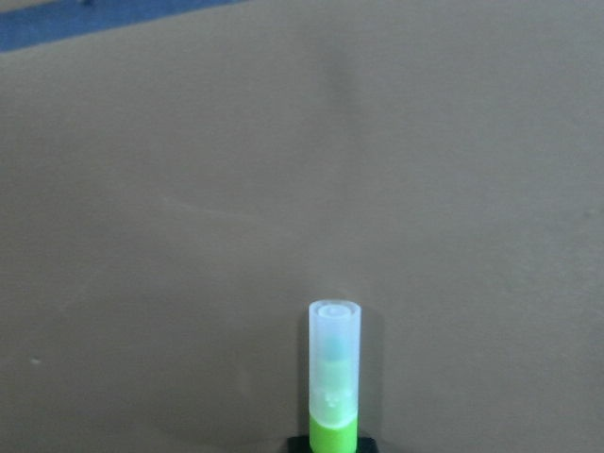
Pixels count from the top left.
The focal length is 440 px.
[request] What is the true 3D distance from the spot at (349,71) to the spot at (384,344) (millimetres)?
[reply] 88 millimetres.
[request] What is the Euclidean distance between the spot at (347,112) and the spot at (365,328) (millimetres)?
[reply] 70 millimetres.
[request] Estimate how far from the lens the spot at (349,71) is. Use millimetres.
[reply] 128 millimetres.
